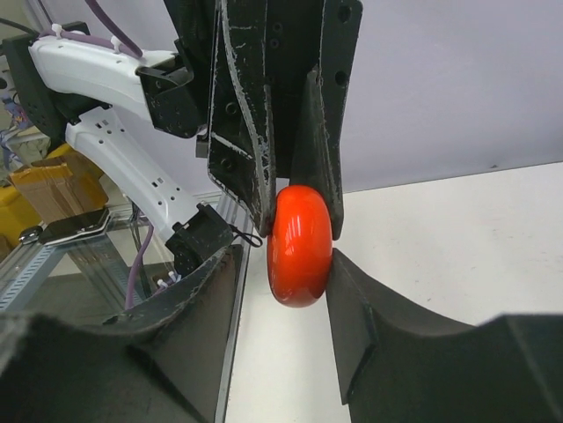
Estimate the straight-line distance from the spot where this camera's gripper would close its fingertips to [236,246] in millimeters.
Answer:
497

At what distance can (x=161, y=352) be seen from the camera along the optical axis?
0.060 metres

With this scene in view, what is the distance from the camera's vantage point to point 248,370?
0.438m

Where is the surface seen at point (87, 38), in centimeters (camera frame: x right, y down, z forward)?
(-21.1, -19.0, 36.6)

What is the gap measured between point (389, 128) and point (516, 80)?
24.3cm

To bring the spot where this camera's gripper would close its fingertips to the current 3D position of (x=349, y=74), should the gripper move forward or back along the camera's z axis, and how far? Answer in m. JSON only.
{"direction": "forward", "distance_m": 0.021}

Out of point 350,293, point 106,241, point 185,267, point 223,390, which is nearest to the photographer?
point 350,293

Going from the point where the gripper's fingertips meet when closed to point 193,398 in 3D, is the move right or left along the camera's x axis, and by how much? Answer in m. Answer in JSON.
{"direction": "left", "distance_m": 0.020}

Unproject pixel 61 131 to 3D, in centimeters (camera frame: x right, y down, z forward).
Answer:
(-28.3, -10.5, 43.3)

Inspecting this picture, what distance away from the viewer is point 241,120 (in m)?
0.183

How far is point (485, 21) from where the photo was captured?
582 millimetres

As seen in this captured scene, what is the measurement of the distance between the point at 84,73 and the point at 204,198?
45.8 centimetres

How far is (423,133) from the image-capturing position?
70.9 centimetres

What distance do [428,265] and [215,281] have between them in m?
0.481

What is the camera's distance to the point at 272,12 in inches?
6.73

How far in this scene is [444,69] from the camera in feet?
2.074

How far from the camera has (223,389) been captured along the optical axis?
426 millimetres

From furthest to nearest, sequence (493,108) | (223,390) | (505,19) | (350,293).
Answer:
1. (493,108)
2. (505,19)
3. (223,390)
4. (350,293)

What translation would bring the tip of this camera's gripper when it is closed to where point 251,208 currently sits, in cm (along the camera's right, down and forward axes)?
(-1.3, -2.0, 0.8)

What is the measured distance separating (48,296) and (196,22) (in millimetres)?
786

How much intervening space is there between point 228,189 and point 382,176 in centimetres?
65.1

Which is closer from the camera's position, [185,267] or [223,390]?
[223,390]

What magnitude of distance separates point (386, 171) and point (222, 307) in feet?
2.317

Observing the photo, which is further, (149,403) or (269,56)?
(269,56)

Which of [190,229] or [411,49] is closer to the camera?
[190,229]

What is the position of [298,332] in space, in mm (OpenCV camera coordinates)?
(22, 163, 469)

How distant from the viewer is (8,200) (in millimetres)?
1988
